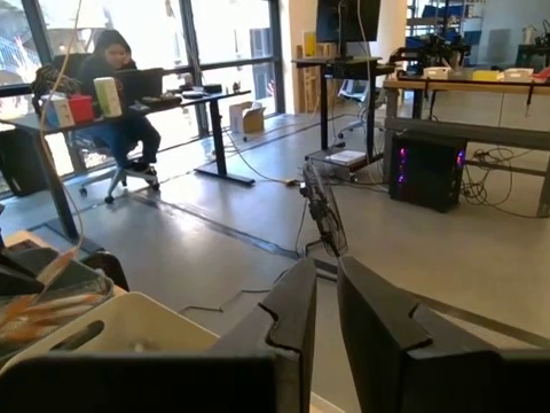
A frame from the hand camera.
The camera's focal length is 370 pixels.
Input: Is the desk at [177, 102] nearer the camera than pixel [120, 297], or is it the reverse?
Output: pixel [120, 297]
Input: How far away from the viewer does pixel [60, 92] sit? Measure in feet.
Output: 7.0 feet
Input: How far away does pixel [228, 322] sit from the point where this was shot? Measure in feet.
Output: 5.6 feet
Input: Which one is more in the foreground, pixel [536, 114] or pixel [201, 56]?
Output: pixel [536, 114]
